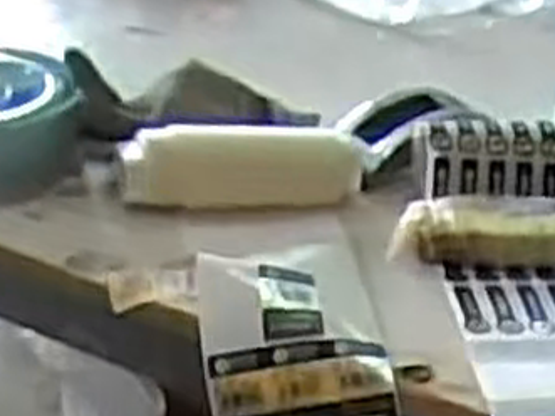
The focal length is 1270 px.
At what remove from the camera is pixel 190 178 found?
2.582 feet

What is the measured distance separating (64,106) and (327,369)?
294mm

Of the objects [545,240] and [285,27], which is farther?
[285,27]

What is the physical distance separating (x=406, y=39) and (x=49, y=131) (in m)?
0.459

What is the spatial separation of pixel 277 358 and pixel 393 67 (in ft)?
1.944

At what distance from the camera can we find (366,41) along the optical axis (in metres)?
1.169

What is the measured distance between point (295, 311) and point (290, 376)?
3.8 centimetres

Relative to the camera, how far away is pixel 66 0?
121.8 cm

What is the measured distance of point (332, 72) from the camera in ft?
3.997

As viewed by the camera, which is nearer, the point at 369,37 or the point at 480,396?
the point at 480,396

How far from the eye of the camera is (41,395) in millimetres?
1242

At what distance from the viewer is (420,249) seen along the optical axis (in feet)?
2.469

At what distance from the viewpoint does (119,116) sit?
2.715ft

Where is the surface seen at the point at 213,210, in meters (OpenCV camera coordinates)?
(-0.039, 0.002, 0.788)

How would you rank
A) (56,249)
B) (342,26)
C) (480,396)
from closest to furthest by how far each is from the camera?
1. (480,396)
2. (56,249)
3. (342,26)

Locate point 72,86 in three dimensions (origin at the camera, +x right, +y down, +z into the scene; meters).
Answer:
(-0.134, -0.080, 0.842)

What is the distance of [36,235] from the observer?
2.482 ft

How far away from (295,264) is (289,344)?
0.058 m

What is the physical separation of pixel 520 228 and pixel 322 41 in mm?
464

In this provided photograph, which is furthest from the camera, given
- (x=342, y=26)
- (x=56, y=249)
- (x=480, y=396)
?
(x=342, y=26)

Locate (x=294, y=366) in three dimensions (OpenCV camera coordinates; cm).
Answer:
(0.9, 8.3, 66.2)

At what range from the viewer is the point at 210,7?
1196 millimetres
